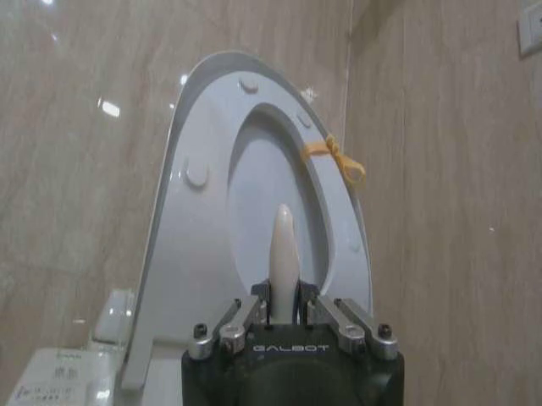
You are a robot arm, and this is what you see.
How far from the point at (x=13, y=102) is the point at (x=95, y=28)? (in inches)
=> 7.7 inches
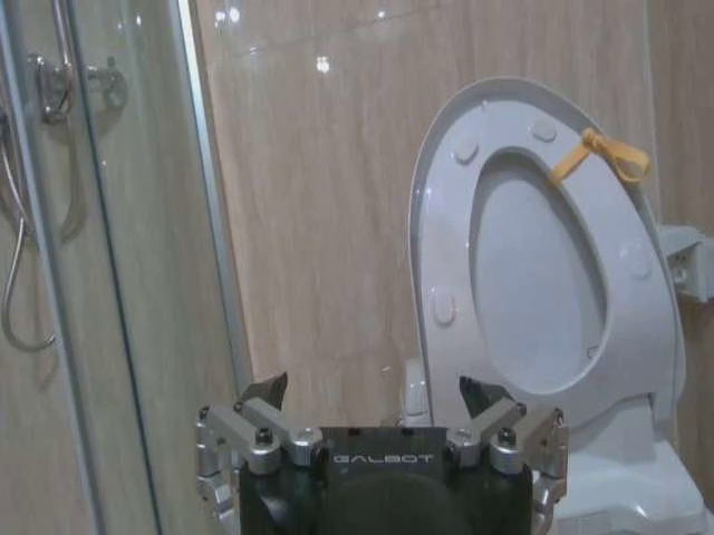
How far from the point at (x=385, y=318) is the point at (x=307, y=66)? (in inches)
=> 18.8 inches
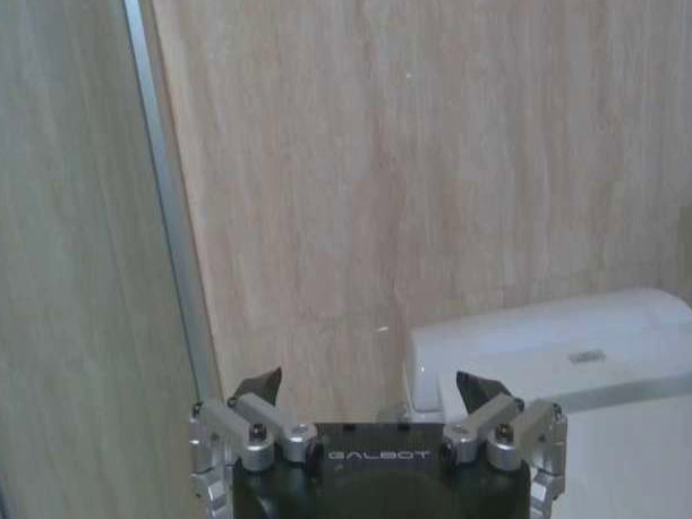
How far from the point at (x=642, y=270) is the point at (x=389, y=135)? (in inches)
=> 19.7 inches
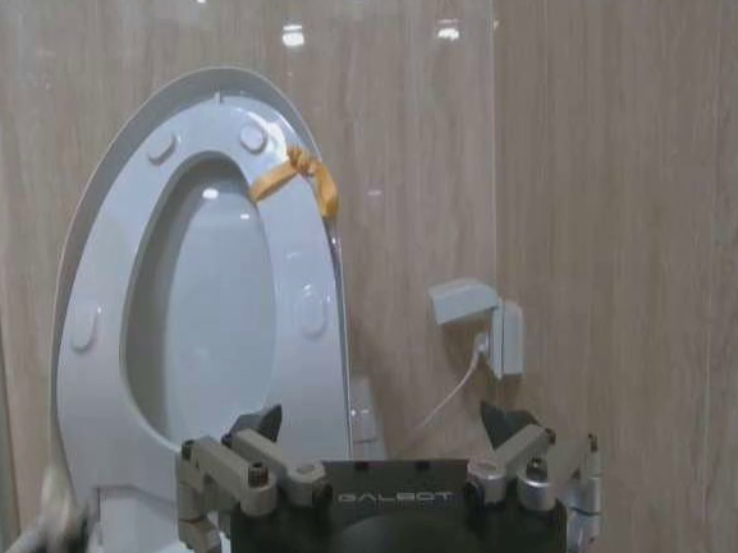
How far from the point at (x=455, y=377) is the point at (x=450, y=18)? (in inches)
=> 20.4 inches
